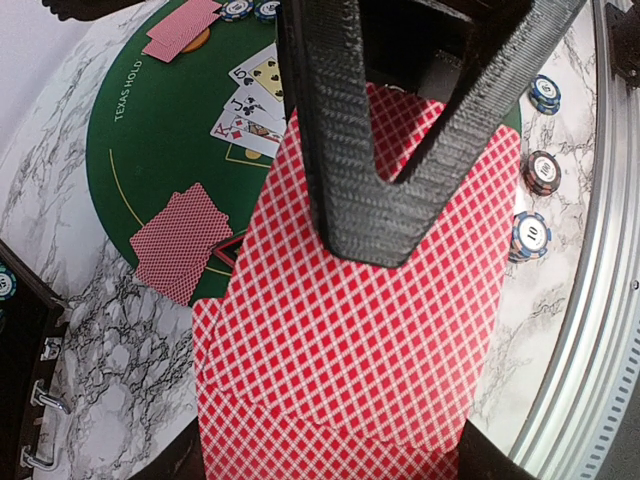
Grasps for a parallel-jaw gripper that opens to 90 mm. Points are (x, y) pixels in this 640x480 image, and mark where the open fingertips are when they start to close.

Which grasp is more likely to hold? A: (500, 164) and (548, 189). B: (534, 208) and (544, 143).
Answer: B

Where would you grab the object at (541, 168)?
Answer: [[522, 148], [558, 202]]

